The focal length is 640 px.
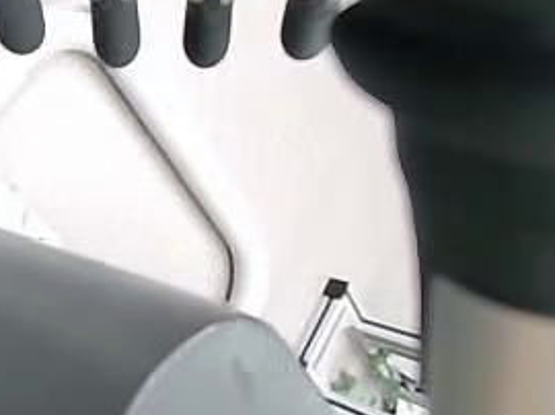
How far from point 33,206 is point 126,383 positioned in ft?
1.70

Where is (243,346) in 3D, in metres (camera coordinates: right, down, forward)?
(-0.009, 0.037, 0.170)

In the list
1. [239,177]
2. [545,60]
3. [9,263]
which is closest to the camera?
[545,60]

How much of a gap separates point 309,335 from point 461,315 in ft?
3.38

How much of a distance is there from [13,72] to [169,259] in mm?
320

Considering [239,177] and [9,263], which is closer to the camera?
[9,263]

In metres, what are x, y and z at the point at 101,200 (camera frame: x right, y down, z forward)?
(-0.193, -0.008, 0.687)

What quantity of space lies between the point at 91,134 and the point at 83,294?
0.52 meters

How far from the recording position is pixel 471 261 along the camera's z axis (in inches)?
2.80

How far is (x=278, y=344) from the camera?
0.18m

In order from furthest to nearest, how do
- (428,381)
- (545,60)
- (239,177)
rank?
(239,177)
(428,381)
(545,60)

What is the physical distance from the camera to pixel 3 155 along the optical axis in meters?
0.58

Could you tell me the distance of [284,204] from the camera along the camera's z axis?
0.97 metres

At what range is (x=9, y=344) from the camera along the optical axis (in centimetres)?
16.6

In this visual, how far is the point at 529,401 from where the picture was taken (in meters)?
0.07

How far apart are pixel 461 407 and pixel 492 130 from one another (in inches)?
1.46

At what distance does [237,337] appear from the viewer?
6.57 inches

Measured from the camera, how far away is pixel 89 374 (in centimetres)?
14.9

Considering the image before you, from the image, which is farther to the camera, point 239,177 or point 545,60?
point 239,177

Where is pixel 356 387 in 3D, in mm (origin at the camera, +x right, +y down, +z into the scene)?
(137, 323, 1171)

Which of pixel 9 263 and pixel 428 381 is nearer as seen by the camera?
pixel 428 381

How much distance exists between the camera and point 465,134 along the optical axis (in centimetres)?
6.3

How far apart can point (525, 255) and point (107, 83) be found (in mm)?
652
